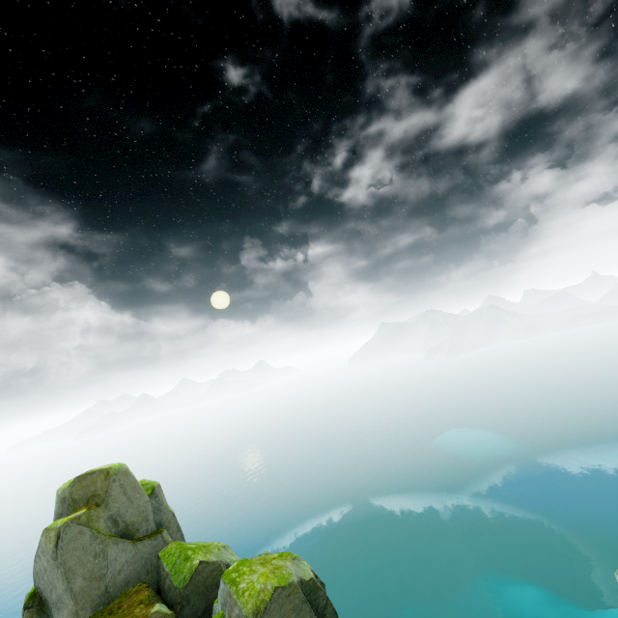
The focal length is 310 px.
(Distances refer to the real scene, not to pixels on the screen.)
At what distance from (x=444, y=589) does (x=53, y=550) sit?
58.6 m

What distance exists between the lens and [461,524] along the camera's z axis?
66.1 m

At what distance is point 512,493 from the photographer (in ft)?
234

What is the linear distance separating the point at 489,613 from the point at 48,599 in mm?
52975

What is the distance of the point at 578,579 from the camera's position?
45688mm

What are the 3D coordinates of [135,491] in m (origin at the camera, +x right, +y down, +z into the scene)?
(-6.59, 6.92, 11.75)

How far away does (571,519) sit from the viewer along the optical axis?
58.0 meters

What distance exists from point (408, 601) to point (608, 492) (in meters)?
46.1

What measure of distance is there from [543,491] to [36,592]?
91.0 meters

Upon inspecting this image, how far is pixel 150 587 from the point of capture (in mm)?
9508

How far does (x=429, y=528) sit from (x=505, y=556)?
49.0 feet

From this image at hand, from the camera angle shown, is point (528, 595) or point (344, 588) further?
point (344, 588)

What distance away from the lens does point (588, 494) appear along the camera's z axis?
60.5 meters

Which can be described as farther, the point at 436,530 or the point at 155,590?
the point at 436,530

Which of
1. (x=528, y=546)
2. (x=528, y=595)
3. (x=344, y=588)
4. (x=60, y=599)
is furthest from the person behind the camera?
(x=344, y=588)

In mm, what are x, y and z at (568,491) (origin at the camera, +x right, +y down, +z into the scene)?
(54906, 38751, 65438)

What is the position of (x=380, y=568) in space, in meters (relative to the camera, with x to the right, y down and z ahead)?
(13.93, 50.19, 59.81)

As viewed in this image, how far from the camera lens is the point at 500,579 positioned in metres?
43.8

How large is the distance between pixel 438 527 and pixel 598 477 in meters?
34.4

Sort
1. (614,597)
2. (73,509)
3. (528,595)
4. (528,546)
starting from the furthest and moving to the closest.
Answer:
(528,546) → (614,597) → (528,595) → (73,509)

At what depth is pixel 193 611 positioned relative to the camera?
912 centimetres

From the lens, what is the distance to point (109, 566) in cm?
950

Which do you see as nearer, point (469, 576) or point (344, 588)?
point (469, 576)
